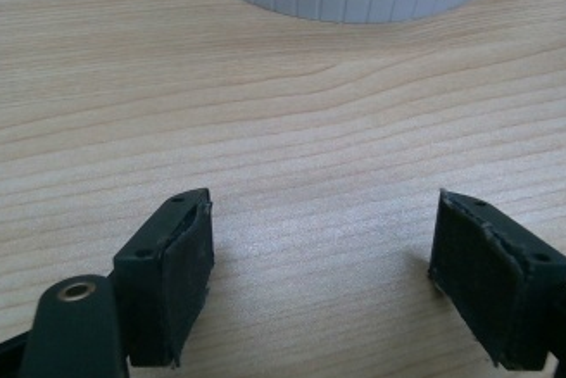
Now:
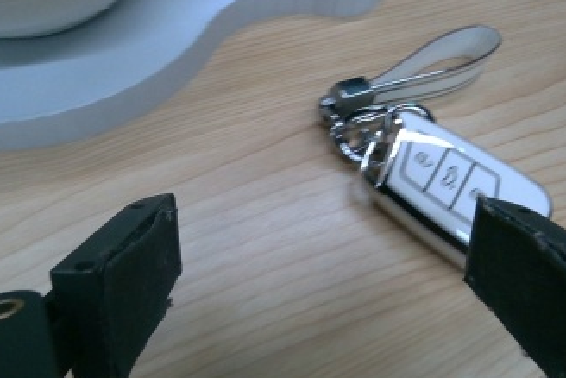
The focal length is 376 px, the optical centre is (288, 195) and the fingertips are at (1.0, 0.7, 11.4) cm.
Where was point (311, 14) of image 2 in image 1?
out of view
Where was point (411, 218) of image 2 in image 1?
out of view
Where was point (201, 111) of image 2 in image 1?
[505, 10]
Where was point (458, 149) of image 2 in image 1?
out of view
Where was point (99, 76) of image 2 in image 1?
out of view
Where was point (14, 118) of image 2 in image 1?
out of view
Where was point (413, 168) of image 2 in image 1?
out of view
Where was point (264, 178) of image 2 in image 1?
out of view
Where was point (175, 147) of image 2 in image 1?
[490, 34]
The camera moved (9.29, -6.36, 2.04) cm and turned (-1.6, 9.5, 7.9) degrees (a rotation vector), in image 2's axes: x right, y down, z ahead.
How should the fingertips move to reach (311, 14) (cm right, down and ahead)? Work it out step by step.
Same point in image 1: out of view, so can't triangulate
Depth ≈ 19.3 cm
Right of the camera = (x − centre x) × depth ÷ focal length = (311 − 288) × 19.3 ÷ 376 = 1.2 cm
Down from the camera = (y − centre y) × depth ÷ focal length = (14 − 195) × 19.3 ÷ 376 = -9.3 cm
From the fingertips = (right, down, depth) − fingertips = (1.2, -9.3, 19.3) − (1.0, 0.7, 11.4) = (0.2, -10.0, 7.9) cm
Between the fingers? no
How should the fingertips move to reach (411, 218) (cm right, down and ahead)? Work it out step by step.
Same point in image 1: out of view, so can't triangulate
Depth ≈ 12.9 cm
Right of the camera = (x − centre x) × depth ÷ focal length = (411 − 288) × 12.9 ÷ 376 = 4.2 cm
Down from the camera = (y − centre y) × depth ÷ focal length = (218 − 195) × 12.9 ÷ 376 = 0.8 cm
From the fingertips = (right, down, depth) − fingertips = (4.2, 0.8, 12.9) − (1.0, 0.7, 11.4) = (3.2, 0.1, 1.5) cm
Between the fingers? maybe
